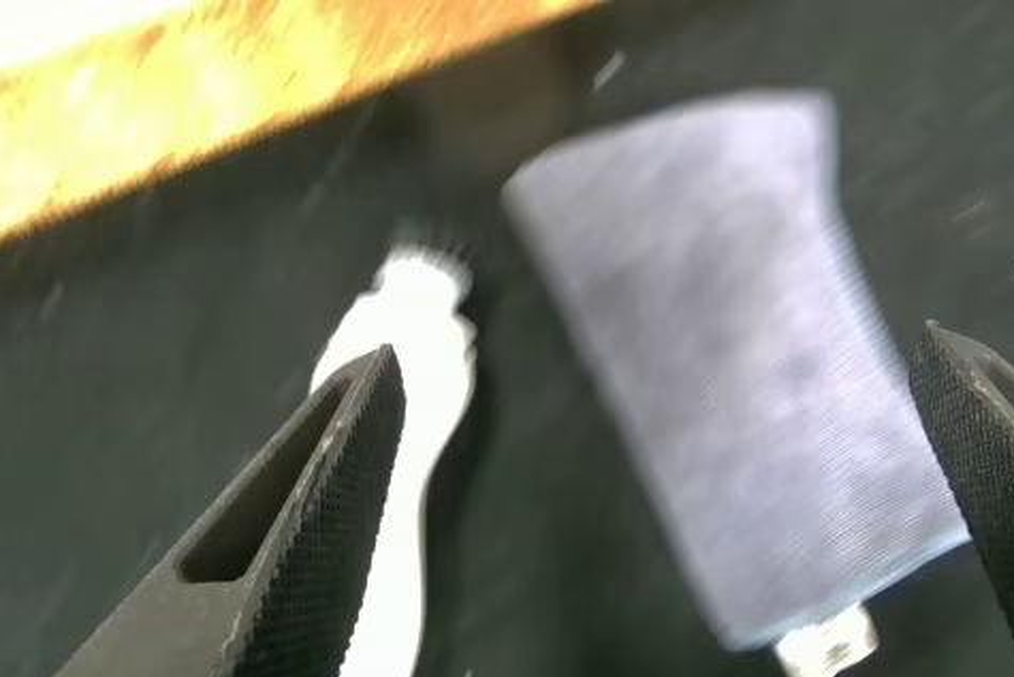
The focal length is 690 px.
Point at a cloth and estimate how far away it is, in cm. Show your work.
Position in the image: (673, 212)
Endpoints: (650, 118), (879, 591)
Apparent size = sqrt((879 - 650)^2 + (591 - 118)^2) = 526 px
True size ≈ 16.7 cm
Distance from the camera = focal length * true size / apparent size = 690 * 16.7 / 526 = 21.9 cm
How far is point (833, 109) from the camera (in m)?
0.27
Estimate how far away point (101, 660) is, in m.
0.07
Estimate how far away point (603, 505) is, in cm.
23.1
